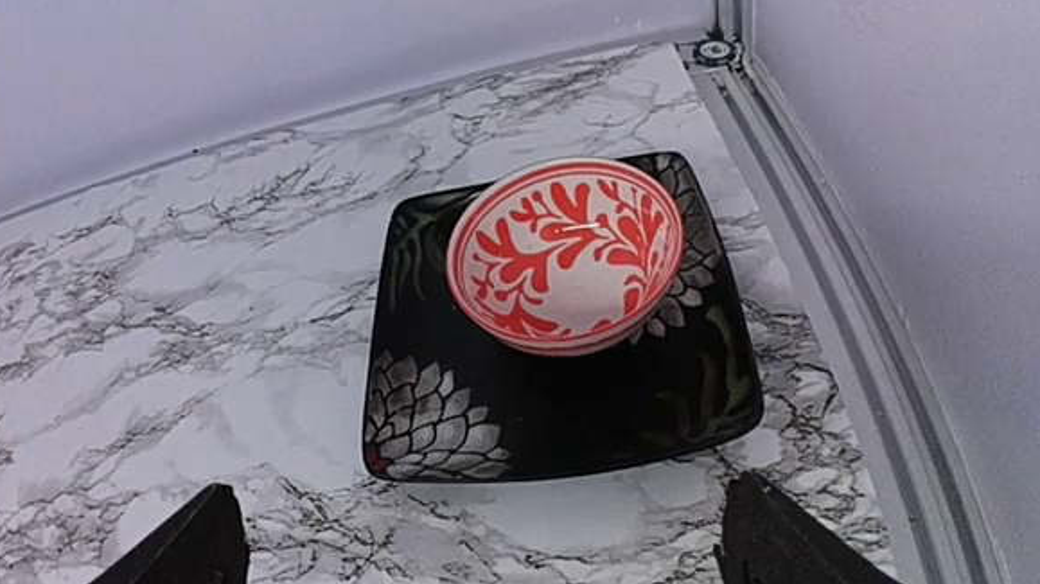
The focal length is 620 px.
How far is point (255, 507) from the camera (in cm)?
30.0
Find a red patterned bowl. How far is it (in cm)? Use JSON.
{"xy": [563, 254], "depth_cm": 33.7}
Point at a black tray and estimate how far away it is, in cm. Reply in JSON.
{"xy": [464, 407], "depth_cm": 30.5}
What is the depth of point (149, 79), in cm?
54.3
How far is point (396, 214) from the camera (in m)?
0.394
